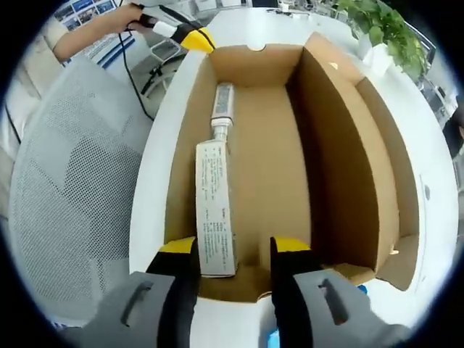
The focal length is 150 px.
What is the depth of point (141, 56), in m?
1.265
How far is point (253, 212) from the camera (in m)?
0.169
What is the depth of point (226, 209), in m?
0.115
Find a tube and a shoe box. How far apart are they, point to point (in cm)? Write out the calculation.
Tube: at (223, 103), depth ≈ 20.1 cm
Shoe box: at (290, 167), depth ≈ 18.2 cm
Gap across the image ≈ 12.4 cm
Depth gap = 20.1 − 18.2 = 1.9 cm
Straight-line distance = √(gap across the image² + depth gap²) = √(12.4² + 1.9²) = 12.5 cm
